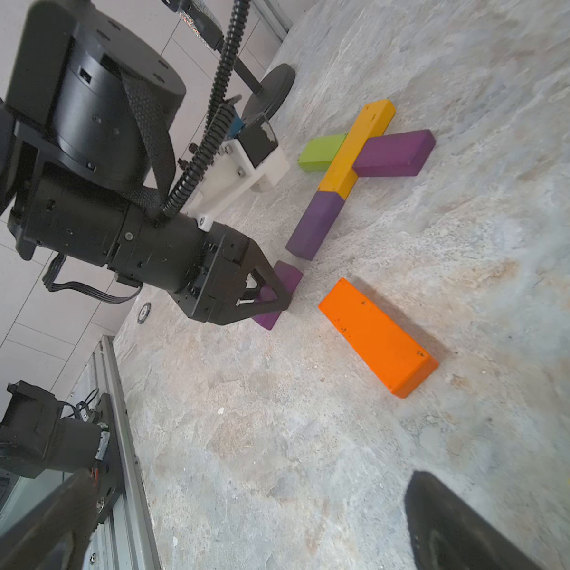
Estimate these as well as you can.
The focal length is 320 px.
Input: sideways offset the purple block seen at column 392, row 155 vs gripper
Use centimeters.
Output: Right: 11.3 cm.
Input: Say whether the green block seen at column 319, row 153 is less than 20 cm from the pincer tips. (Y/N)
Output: N.
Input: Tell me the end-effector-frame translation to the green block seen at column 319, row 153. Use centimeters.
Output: Right: 7.2 cm, up: 6.8 cm, forward: 31.3 cm.
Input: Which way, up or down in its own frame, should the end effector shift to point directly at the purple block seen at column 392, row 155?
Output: Up.
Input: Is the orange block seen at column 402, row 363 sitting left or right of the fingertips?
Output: Right.
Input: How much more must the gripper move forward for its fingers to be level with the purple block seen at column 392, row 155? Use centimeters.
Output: 21.9 cm.
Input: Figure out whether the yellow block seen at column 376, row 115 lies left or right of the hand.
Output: Right.
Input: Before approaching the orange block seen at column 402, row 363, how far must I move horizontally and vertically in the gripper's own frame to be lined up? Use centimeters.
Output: Right: 8.7 cm, down: 2.4 cm.
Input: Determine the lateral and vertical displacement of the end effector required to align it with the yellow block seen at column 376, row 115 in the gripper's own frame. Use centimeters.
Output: Right: 11.4 cm, up: 10.0 cm.
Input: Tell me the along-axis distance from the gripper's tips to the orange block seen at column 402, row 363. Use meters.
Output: 0.089 m.
